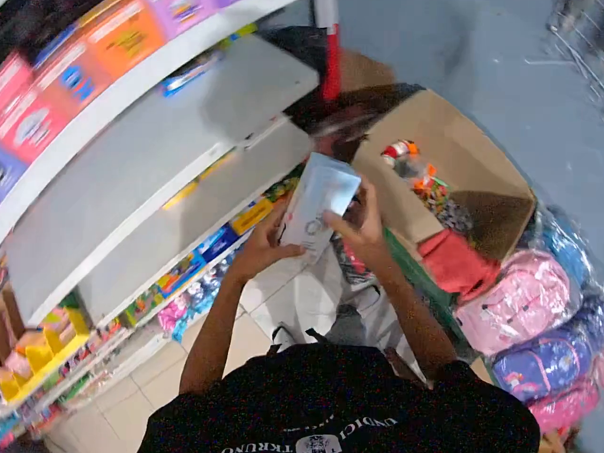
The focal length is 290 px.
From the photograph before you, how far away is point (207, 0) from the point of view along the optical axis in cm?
27.4

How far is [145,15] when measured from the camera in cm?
23.0

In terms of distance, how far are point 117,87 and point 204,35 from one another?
0.139 metres

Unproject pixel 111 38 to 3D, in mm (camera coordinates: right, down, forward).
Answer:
(-203, -208, 219)

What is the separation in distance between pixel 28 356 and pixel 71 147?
0.881m

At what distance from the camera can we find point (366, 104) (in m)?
0.926

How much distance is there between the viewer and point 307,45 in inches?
34.32

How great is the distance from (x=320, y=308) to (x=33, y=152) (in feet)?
4.391

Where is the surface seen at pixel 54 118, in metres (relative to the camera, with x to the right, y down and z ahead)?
(-0.292, -0.127, 0.236)

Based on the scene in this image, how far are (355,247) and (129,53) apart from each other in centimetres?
39.7

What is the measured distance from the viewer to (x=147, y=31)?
248 mm

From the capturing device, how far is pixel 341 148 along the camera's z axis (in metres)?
1.045

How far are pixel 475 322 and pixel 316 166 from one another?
80.6cm

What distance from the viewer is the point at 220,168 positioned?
2.730 ft

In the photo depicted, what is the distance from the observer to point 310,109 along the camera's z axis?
971mm

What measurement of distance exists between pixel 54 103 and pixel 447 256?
821 millimetres

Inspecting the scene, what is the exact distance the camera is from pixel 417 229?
2.317ft

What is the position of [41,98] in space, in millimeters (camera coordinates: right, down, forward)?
(-287, -142, 202)
